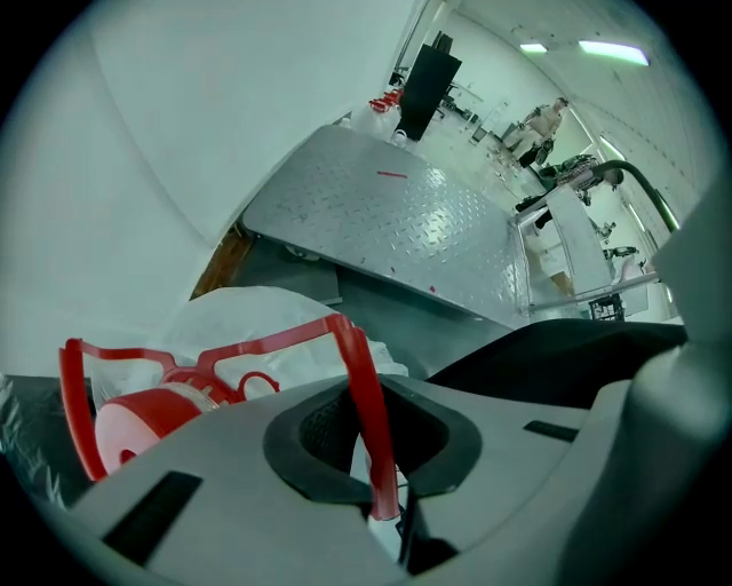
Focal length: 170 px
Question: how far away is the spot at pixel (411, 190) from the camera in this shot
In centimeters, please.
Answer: 55 centimeters

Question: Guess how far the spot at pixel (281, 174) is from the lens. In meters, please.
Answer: 0.44 meters

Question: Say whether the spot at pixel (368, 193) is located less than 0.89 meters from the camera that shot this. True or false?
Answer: true

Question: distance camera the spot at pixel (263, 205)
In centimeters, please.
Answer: 40 centimeters

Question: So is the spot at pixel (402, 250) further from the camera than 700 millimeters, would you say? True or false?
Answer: false

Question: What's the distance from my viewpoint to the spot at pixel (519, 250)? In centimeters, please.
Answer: 64 centimeters

